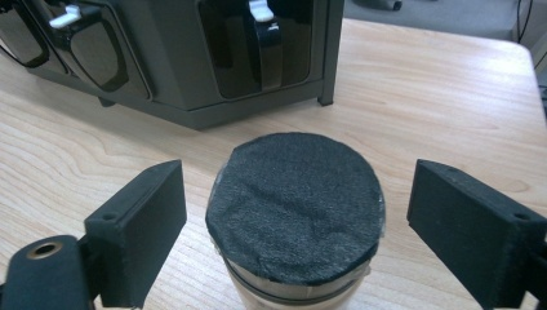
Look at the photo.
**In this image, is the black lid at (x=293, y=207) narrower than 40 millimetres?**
no

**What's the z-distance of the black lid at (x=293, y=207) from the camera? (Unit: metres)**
0.109 metres

